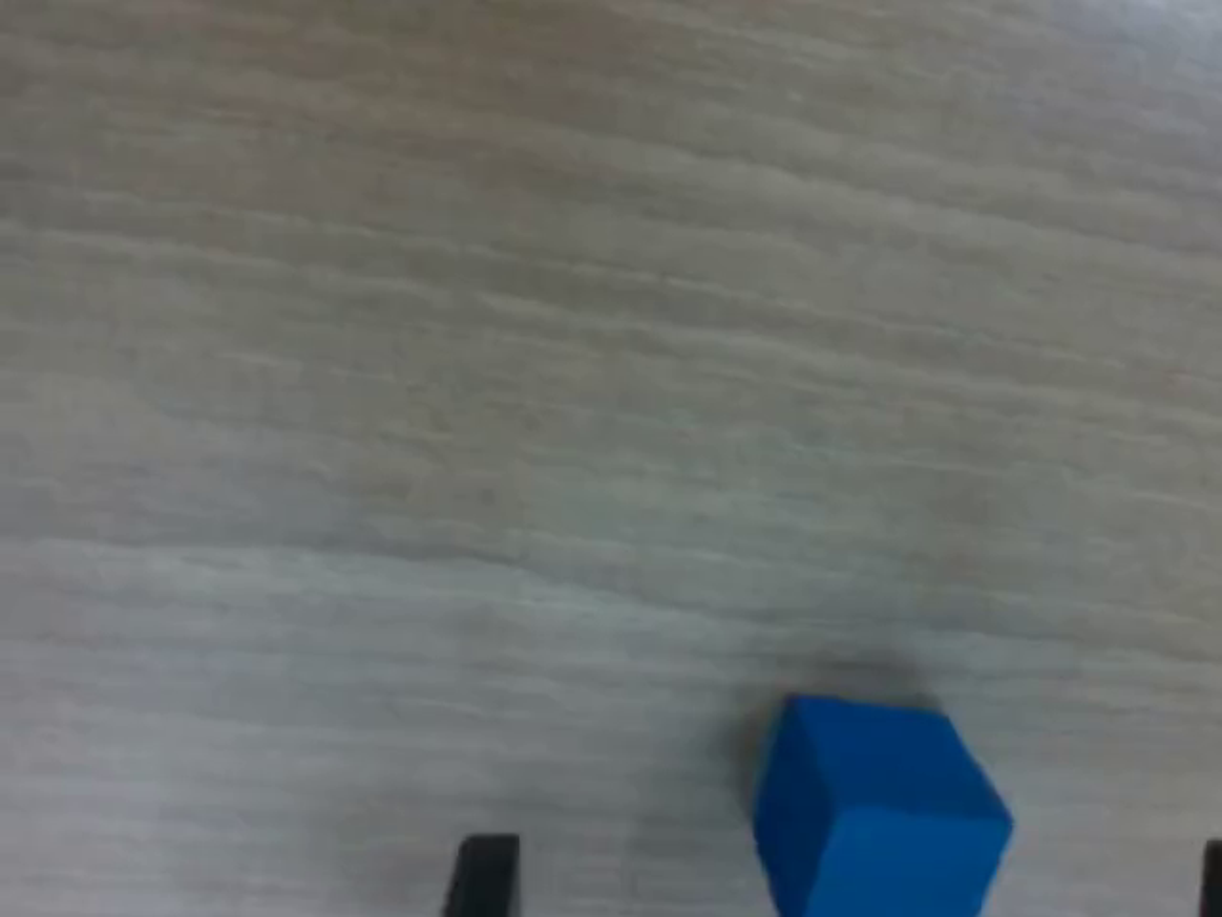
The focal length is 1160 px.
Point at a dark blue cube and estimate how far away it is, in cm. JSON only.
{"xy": [881, 816], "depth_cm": 15.3}
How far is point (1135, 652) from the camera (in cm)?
17.9
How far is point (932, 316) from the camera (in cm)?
15.4
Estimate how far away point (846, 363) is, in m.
0.156
